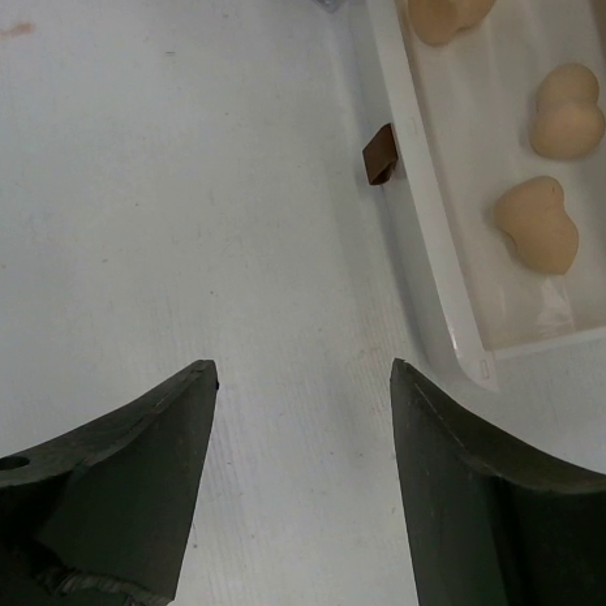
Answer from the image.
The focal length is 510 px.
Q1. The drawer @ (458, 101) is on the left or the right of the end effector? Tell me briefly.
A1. I'd say right.

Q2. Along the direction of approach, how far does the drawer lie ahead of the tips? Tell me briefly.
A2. Roughly 23.2 cm.

